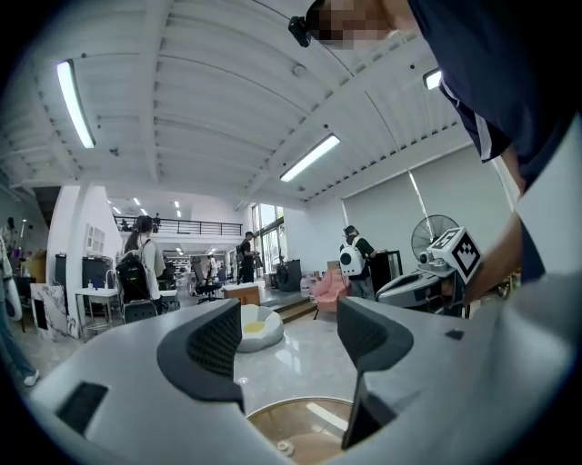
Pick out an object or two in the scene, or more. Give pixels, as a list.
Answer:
- container [300, 437]

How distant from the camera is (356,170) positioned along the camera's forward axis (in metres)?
2.92

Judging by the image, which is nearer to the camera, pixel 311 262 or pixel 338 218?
pixel 338 218

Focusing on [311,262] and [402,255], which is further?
[311,262]

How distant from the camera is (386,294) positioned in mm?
201

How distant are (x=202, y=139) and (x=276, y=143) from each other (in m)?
1.14

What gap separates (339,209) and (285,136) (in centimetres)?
235.0

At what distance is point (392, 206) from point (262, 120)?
3.05 metres

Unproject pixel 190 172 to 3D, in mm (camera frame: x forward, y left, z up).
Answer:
(2173, 1904, 1156)

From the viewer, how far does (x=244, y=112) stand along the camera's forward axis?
4.414 ft

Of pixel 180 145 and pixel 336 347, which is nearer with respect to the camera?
pixel 336 347

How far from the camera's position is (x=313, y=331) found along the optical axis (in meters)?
1.89

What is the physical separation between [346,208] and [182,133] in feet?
12.40

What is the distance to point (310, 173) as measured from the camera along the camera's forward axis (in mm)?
2893

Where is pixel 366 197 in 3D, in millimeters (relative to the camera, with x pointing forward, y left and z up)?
(3119, -1911, 871)

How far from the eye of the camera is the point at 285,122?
62.72 inches

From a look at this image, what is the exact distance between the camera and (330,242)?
370.7 centimetres

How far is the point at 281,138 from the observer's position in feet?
6.15
